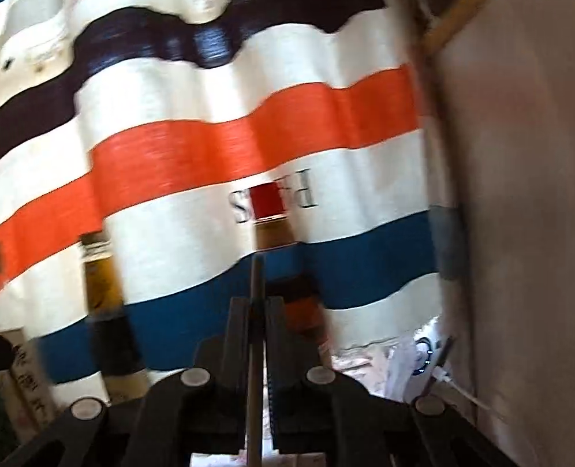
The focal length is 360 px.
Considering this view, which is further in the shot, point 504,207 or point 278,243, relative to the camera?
point 278,243

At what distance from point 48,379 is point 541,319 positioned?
1.538 ft

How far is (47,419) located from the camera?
10.97 inches

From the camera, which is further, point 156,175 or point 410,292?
point 410,292

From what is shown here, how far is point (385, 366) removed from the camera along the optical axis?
37.3 centimetres

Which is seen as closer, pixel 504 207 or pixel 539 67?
pixel 539 67

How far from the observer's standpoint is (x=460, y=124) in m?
0.258

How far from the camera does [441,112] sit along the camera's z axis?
0.270 m

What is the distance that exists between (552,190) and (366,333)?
207 mm

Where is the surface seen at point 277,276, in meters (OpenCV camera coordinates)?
(-0.009, 0.041, 0.339)

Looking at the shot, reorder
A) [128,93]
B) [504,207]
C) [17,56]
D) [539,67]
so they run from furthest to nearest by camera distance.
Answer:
[17,56] → [128,93] → [504,207] → [539,67]

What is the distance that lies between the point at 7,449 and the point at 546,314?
1.810 ft

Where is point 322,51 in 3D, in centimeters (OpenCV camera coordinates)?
(3.8, -17.9, 31.6)

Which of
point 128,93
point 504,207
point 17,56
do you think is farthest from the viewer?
point 17,56

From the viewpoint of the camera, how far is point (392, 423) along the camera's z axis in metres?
0.066

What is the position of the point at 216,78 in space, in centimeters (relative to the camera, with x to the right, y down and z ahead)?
(-7.5, -16.7, 35.1)

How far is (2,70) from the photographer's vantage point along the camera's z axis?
288 mm

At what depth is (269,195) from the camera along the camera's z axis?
1.118ft

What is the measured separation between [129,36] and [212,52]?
10.6 centimetres

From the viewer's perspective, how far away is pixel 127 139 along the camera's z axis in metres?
0.265

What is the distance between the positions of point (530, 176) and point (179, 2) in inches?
14.99

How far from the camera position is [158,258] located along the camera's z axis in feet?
0.893

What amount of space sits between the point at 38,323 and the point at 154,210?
216mm
